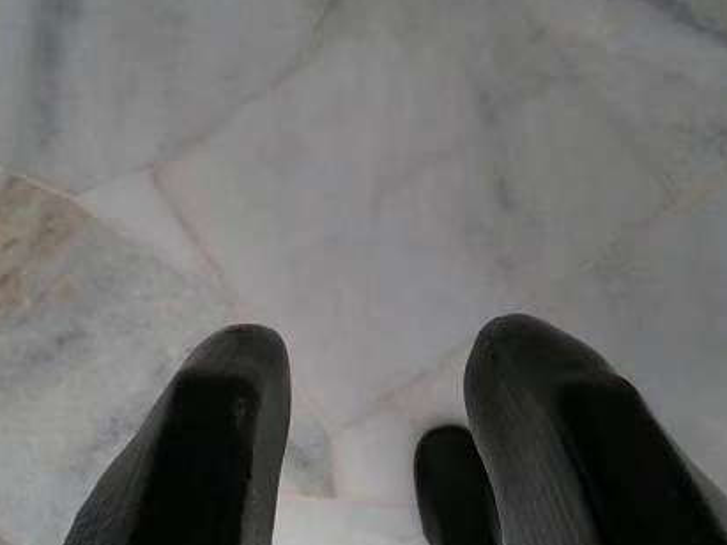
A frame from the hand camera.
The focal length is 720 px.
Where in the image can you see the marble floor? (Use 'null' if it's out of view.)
x=342, y=107
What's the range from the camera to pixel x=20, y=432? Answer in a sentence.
It's roughly 69.8cm from the lens.
